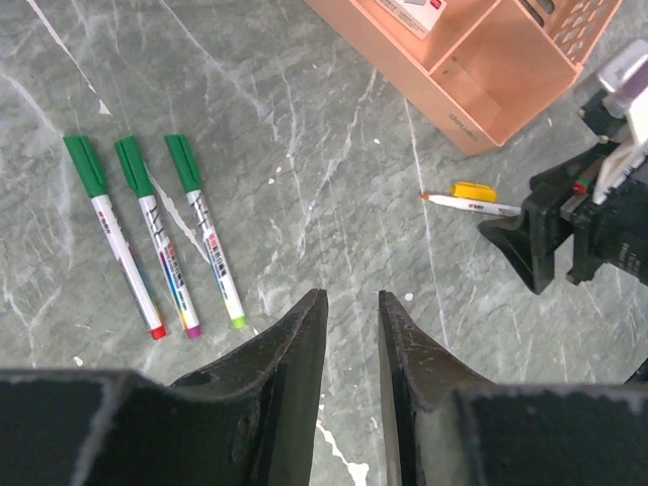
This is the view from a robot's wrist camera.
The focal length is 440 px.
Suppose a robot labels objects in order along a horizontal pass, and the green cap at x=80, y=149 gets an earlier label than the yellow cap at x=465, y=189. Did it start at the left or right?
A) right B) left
B
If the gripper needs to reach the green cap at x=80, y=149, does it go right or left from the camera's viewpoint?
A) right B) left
B
